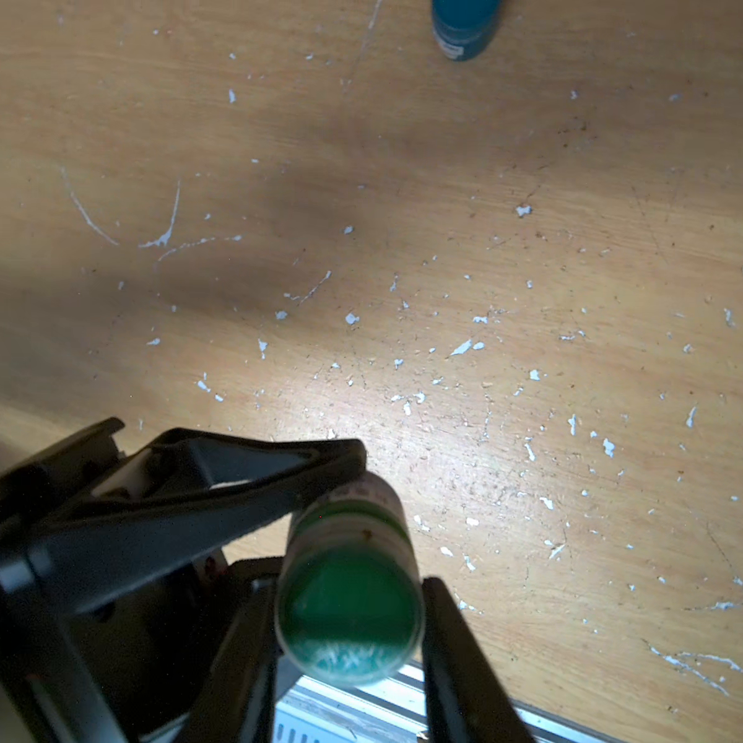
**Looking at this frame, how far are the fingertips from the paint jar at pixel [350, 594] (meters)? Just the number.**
0.015

